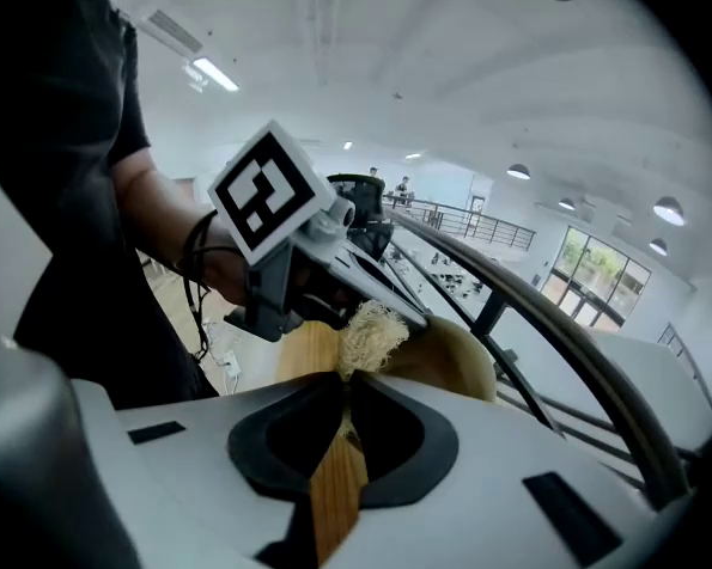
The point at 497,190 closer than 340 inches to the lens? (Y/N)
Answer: Y
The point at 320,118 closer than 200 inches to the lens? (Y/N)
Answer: Y
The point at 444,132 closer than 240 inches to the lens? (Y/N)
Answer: Y
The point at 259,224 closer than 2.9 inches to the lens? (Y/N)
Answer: N
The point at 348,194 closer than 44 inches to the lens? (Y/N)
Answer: Y
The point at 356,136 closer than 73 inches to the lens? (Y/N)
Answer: N
